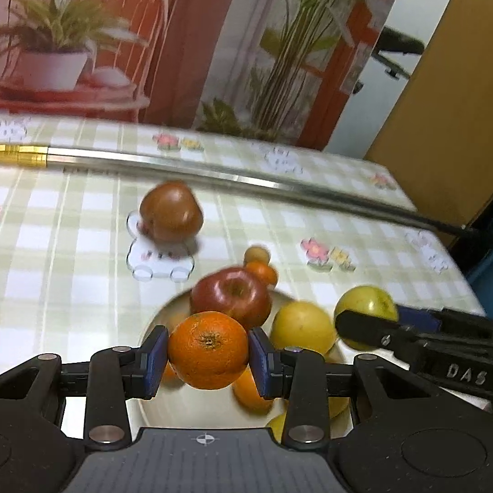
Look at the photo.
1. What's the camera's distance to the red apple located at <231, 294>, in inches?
10.9
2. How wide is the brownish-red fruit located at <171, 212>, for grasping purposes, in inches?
2.5
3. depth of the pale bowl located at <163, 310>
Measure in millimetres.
286
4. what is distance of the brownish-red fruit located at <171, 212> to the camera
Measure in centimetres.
33.8
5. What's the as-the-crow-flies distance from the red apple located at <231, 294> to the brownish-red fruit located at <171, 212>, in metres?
0.111
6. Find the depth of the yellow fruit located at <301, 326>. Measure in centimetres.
28.1
